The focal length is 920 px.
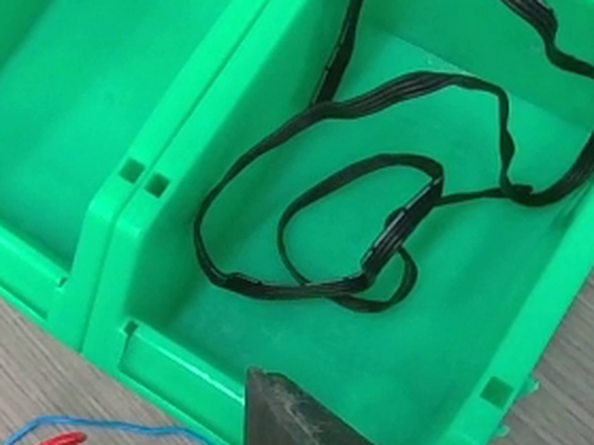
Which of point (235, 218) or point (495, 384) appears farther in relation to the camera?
point (235, 218)

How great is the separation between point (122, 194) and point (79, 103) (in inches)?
4.31

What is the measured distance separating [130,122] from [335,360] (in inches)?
4.92

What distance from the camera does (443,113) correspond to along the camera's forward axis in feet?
1.19

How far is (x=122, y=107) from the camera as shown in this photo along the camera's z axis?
37.3 centimetres

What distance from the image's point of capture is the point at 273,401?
126 mm

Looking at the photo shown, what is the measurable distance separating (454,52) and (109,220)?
0.501 ft

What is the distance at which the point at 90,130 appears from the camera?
0.37m

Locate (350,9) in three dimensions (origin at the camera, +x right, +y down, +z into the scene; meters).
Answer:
(0.016, -0.072, 0.329)

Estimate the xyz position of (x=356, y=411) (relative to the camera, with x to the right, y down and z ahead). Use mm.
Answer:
(20, 67, 334)

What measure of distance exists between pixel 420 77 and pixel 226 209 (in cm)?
9.3

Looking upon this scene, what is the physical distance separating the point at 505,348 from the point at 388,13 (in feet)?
0.49

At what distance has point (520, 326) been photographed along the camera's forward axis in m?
0.26

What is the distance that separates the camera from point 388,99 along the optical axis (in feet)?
0.91

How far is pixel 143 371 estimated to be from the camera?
30.4cm

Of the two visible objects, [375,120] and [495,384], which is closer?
[495,384]

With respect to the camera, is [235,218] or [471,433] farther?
[235,218]

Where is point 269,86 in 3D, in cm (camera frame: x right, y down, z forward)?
(-1.0, -4.4, 30.6)

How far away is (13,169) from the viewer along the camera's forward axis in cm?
36.6

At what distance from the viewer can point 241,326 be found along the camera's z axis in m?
0.34

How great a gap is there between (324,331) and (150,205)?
9.5 cm
